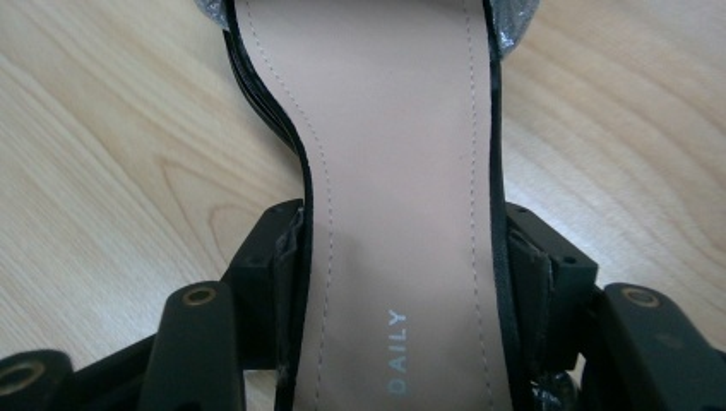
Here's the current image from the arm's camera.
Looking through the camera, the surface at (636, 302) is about 0.06 meters away.
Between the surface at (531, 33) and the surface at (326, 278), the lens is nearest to the surface at (326, 278).
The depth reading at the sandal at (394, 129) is 0.09 meters.
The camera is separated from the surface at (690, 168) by 0.13 meters.
